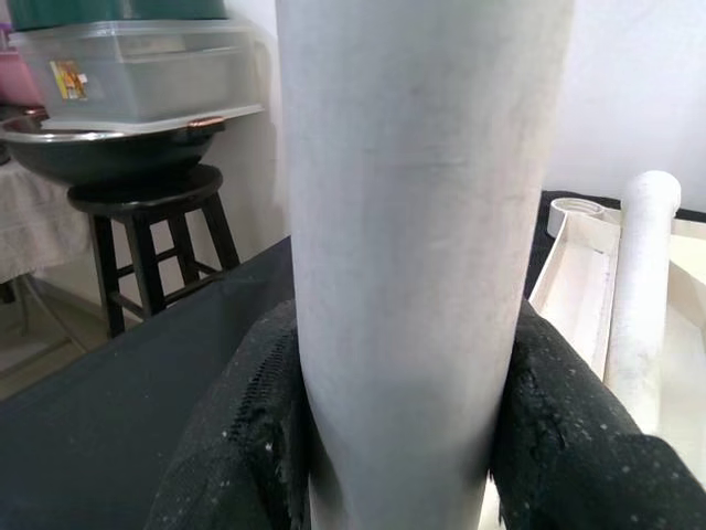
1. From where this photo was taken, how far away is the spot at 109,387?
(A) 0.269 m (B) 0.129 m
(A) 0.269 m
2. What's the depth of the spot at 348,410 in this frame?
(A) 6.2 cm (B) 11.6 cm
(A) 6.2 cm
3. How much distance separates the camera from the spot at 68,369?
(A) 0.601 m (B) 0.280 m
(B) 0.280 m
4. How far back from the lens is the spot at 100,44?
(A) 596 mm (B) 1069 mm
(A) 596 mm
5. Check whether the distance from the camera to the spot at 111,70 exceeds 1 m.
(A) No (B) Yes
(A) No
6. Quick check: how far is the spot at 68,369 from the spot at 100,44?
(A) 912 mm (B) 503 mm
(B) 503 mm
